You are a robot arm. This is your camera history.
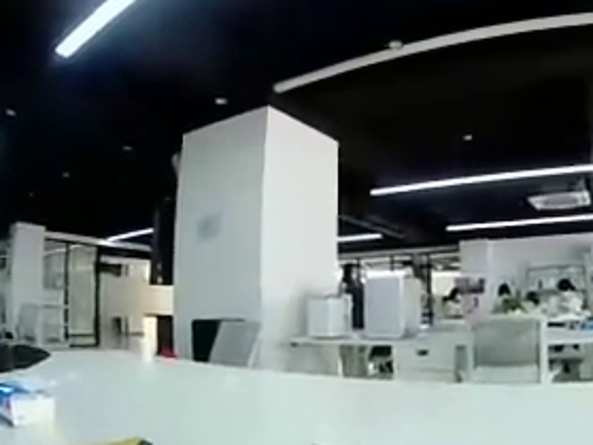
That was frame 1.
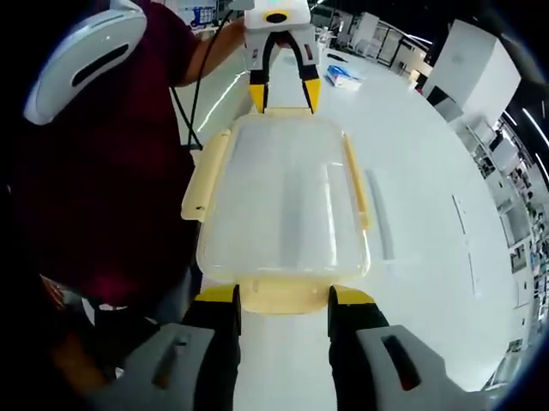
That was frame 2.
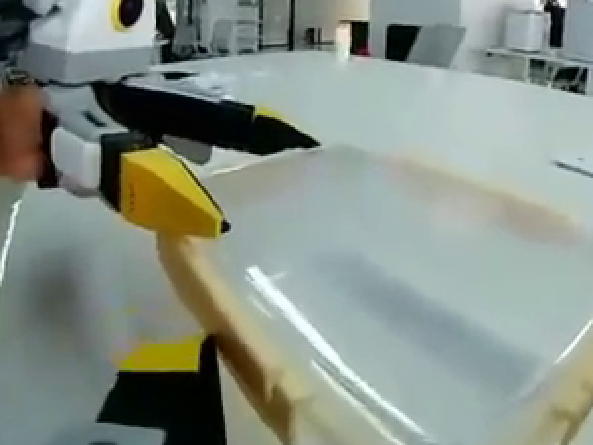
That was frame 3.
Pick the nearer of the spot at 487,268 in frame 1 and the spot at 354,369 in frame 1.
spot at 354,369 in frame 1

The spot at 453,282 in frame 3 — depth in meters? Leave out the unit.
0.26

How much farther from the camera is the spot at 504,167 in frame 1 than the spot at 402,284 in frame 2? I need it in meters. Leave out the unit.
4.66

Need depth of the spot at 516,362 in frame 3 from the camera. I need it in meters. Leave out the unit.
0.19

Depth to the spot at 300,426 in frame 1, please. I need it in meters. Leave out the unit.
0.74

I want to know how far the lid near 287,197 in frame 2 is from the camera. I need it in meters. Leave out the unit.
0.17

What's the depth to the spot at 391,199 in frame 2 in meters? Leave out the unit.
0.31

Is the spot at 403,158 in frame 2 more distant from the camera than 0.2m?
Yes.

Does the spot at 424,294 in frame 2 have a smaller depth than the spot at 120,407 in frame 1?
Yes.

